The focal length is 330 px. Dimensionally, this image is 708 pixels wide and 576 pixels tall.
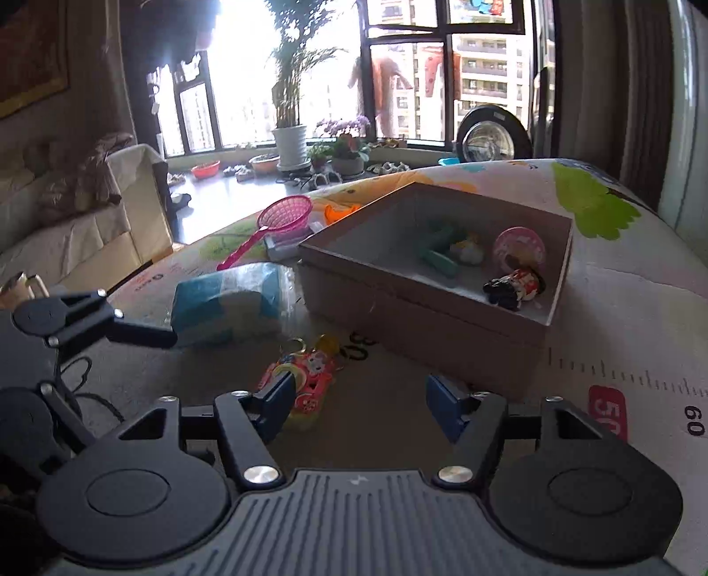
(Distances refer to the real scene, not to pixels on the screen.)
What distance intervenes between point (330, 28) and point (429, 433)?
3.067 m

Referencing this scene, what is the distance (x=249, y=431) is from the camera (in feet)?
0.260

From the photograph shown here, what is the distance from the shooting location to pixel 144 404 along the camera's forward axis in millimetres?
218

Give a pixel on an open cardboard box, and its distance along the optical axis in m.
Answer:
(420, 328), 0.222 m

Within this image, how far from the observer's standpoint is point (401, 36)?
196.8 cm

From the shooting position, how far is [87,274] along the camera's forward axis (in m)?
1.145

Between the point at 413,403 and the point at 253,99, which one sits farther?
the point at 253,99

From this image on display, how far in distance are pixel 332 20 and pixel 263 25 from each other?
77.5cm

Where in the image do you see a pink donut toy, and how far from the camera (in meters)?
[517,246], 0.291 meters

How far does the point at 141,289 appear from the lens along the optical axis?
359 mm

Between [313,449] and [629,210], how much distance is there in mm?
545

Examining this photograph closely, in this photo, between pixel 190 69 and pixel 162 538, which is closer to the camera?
pixel 162 538

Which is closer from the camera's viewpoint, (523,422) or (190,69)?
(523,422)

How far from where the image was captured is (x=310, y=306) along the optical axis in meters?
0.281

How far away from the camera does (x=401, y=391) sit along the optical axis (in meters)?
0.222

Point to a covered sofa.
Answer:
(66, 225)

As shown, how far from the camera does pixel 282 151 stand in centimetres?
260.7

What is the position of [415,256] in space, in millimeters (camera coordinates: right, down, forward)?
(61, -48, 354)

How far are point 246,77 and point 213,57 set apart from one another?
581 millimetres

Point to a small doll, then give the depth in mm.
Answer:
[515,286], 262 mm

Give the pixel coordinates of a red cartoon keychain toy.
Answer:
(309, 376)

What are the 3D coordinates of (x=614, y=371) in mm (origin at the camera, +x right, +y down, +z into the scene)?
(209, 58, 207)

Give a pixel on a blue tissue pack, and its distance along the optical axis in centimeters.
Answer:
[225,305], 24.7 centimeters
